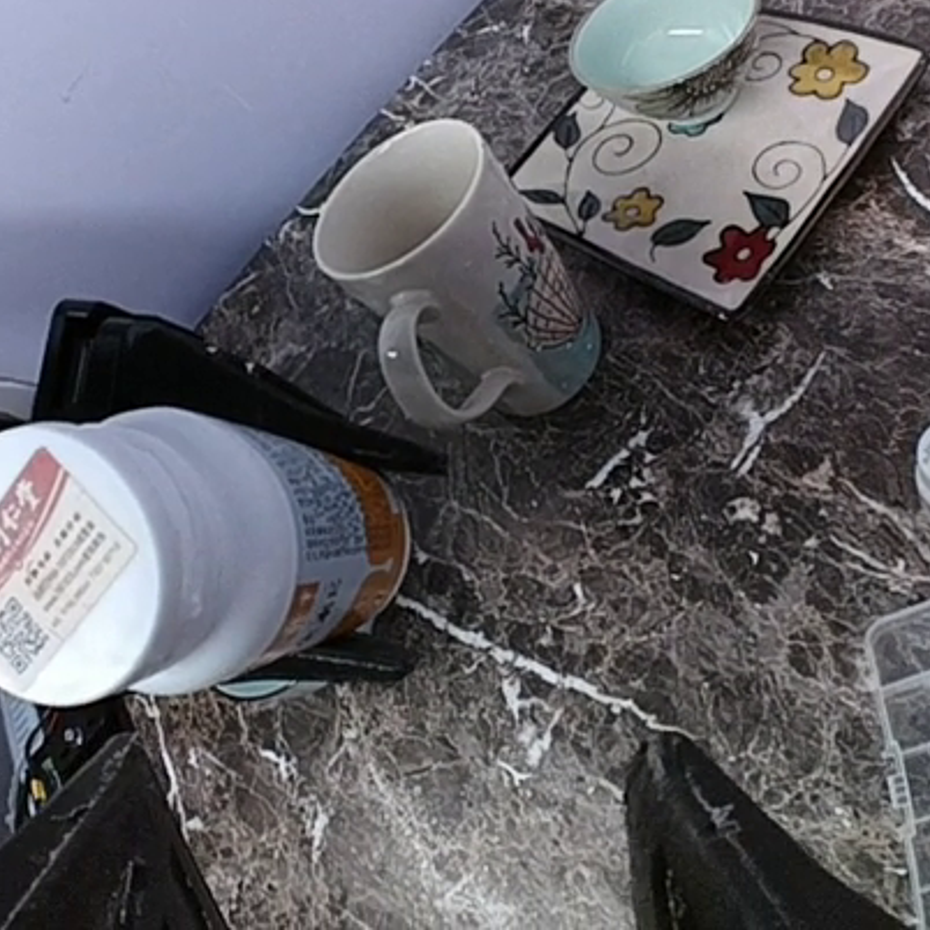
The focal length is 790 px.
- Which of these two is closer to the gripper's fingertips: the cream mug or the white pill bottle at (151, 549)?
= white pill bottle
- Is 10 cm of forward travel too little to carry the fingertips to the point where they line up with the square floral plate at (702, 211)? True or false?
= True
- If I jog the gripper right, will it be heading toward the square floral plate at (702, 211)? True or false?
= True
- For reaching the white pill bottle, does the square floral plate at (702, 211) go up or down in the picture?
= down
